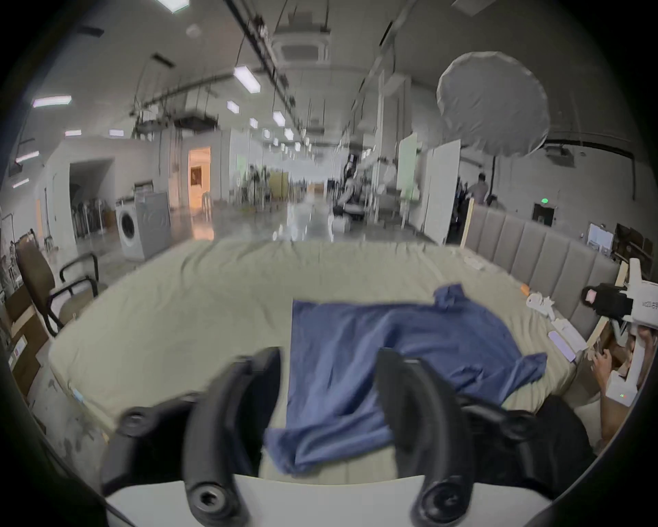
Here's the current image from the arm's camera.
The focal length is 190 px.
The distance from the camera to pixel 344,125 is 6462 millimeters.
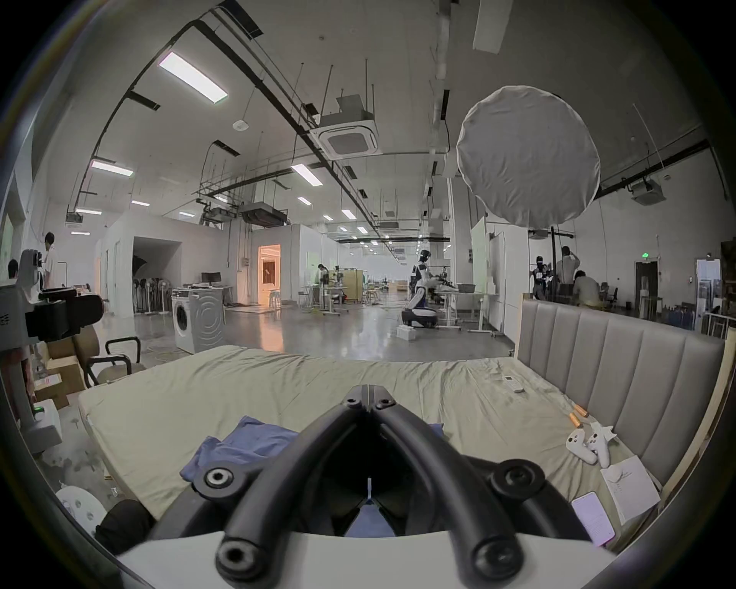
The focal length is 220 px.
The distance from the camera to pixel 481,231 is 3833 millimeters.
